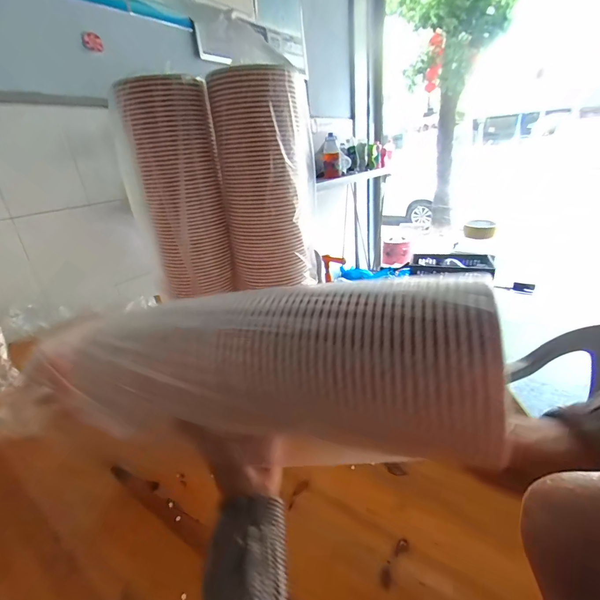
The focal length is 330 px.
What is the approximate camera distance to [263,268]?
0.72 m

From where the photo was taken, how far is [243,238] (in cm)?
71.5

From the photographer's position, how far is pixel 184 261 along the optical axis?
0.68 metres

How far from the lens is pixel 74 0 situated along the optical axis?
1.12m

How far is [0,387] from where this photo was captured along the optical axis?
683 millimetres

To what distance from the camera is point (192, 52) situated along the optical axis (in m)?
1.42

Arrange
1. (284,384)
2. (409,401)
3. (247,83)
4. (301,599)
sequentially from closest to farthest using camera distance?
(409,401)
(284,384)
(301,599)
(247,83)

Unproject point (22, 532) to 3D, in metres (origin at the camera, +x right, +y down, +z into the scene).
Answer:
(-0.387, 0.325, 0.466)

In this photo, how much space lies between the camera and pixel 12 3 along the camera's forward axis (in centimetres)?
108.9

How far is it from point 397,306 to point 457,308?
4.6 cm

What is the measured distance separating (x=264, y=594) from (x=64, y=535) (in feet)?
1.15

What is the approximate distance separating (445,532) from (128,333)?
0.45 m

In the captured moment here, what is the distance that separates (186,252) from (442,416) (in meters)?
0.57

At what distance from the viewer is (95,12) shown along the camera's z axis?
1.17m

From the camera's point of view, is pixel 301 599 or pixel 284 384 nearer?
pixel 284 384

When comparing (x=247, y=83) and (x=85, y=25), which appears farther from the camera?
(x=85, y=25)

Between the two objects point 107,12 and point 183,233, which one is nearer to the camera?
point 183,233

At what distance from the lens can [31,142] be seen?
1.10 metres

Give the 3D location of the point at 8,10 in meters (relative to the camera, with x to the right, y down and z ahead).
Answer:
(-0.963, -0.954, 1.103)

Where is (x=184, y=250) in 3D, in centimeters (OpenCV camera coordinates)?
(-23.2, -10.0, 67.1)

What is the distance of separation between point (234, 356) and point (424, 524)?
1.126 ft

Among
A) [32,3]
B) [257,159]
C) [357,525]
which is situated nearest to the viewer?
[357,525]

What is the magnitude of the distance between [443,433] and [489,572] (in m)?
0.25
